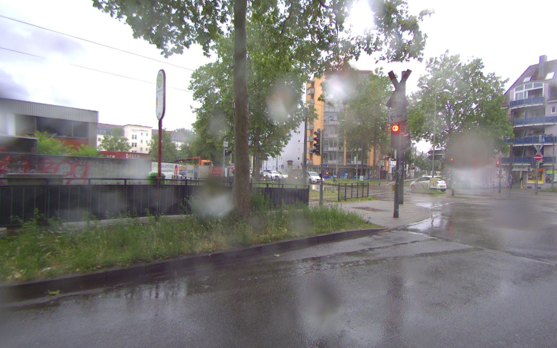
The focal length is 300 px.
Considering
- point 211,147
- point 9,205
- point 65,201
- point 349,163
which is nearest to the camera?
point 9,205

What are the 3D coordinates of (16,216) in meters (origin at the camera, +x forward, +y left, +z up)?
(5.58, 4.78, -0.75)

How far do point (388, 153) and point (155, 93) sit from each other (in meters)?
7.90

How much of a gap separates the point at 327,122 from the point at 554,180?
38815 mm

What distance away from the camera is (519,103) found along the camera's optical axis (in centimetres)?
4500

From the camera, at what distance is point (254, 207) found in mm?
7402

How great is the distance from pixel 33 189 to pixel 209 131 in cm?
2427

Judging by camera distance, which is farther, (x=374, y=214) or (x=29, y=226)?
(x=374, y=214)

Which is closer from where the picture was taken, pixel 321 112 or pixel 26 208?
pixel 26 208

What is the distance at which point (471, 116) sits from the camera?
33666mm

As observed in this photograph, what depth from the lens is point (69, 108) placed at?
64.9ft

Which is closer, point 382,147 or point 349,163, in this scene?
point 382,147

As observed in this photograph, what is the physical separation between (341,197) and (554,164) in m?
43.0

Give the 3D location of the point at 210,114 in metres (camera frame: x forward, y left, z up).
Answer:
(27.87, 6.20, 5.24)

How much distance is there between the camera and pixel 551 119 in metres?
42.5

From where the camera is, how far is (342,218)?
846cm

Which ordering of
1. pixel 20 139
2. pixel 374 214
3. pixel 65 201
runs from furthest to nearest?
1. pixel 20 139
2. pixel 374 214
3. pixel 65 201

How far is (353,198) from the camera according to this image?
16.8 meters

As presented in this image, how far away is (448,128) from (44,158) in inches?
1621

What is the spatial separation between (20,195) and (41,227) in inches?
27.2

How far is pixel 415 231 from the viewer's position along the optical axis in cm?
780

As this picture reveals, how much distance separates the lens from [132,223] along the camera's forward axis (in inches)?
260

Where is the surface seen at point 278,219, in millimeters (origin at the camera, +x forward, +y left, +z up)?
(7369, 5, -1069)
